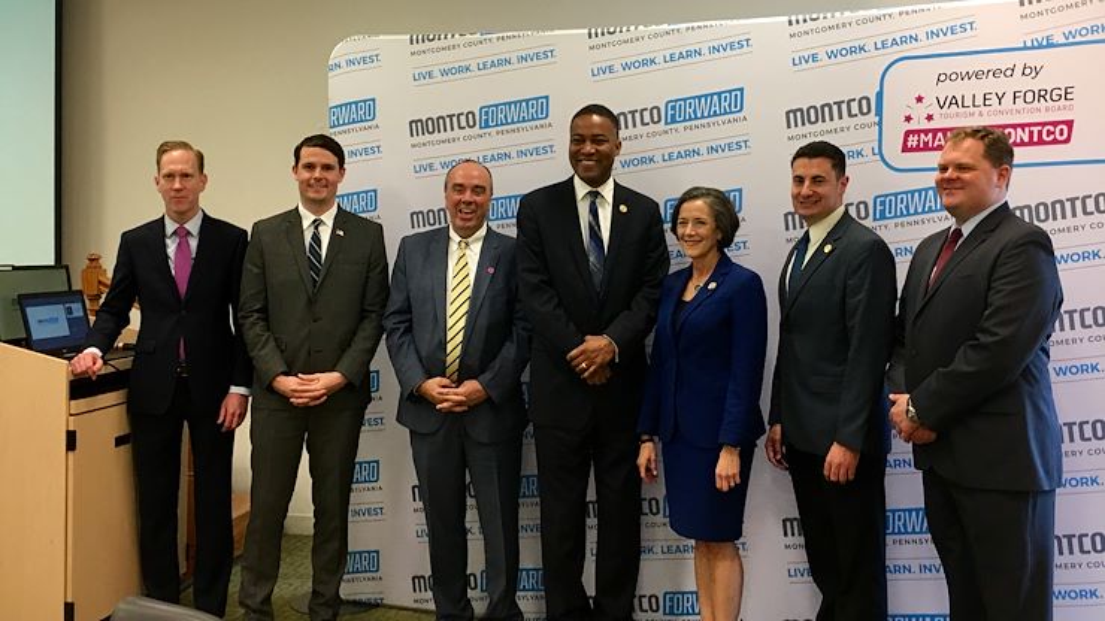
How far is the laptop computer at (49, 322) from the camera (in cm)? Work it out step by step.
Edges: (22, 322), (89, 322)
Actual size: about 26.0 cm
Size in pixels = 89 - 22 = 67 px
Focal length: about 790 px
Distance = focal length * actual size / size in pixels = 790 * 26.0 / 67 = 306.6 cm
